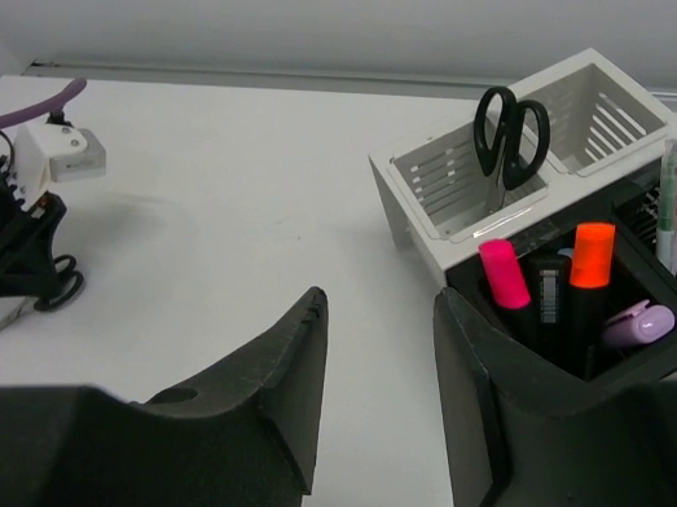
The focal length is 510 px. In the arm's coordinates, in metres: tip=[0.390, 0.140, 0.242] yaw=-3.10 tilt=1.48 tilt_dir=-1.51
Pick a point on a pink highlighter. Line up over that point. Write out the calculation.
Pink highlighter: pixel (511, 295)
Where the gripper would land: (448, 469)
Error right in the picture ≈ 0.048 m
Error up in the picture ≈ 0.055 m
Picture right, in the arm's axes = (cos(yaw), sin(yaw)) = (cos(-3.10), sin(-3.10)) = (-0.999, -0.042)
Picture up, in the arm's axes = (-sin(yaw), cos(yaw)) = (0.042, -0.999)
Move = error right × picture right + error up × picture up = 0.048 × (-0.999, -0.042) + 0.055 × (0.042, -0.999) = (-0.046, -0.057) m
Goal = tip + move = (0.390, 0.140) + (-0.046, -0.057) = (0.344, 0.083) m
Length of the move = √((-0.046)² + (-0.057)²) = 0.073 m
Lined up to begin with (within 0.02 m)? 0.073 ≥ 0.02, so no
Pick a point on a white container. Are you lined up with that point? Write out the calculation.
White container: pixel (609, 126)
Where the gripper would land: (448, 469)
Error right in the picture ≈ 0.145 m
Error up in the picture ≈ 0.212 m
Picture right, in the arm's axes = (cos(yaw), sin(yaw)) = (cos(-3.10), sin(-3.10)) = (-0.999, -0.042)
Picture up, in the arm's axes = (-sin(yaw), cos(yaw)) = (0.042, -0.999)
Move = error right × picture right + error up × picture up = 0.145 × (-0.999, -0.042) + 0.212 × (0.042, -0.999) = (-0.136, -0.218) m
Goal = tip + move = (0.390, 0.140) + (-0.136, -0.218) = (0.254, -0.078) m
Length of the move = √((-0.136)² + (-0.218)²) = 0.257 m
Lined up (within 0.02 m)? 0.257 ≥ 0.02, so no
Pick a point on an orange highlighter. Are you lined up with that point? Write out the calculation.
Orange highlighter: pixel (594, 237)
Where the gripper would land: (448, 469)
Error right in the picture ≈ 0.093 m
Error up in the picture ≈ 0.078 m
Picture right, in the arm's axes = (cos(yaw), sin(yaw)) = (cos(-3.10), sin(-3.10)) = (-0.999, -0.042)
Picture up, in the arm's axes = (-sin(yaw), cos(yaw)) = (0.042, -0.999)
Move = error right × picture right + error up × picture up = 0.093 × (-0.999, -0.042) + 0.078 × (0.042, -0.999) = (-0.090, -0.082) m
Goal = tip + move = (0.390, 0.140) + (-0.090, -0.082) = (0.300, 0.058) m
Length of the move = √((-0.090)² + (-0.082)²) = 0.122 m
Lined up (within 0.02 m)? 0.122 ≥ 0.02, so no
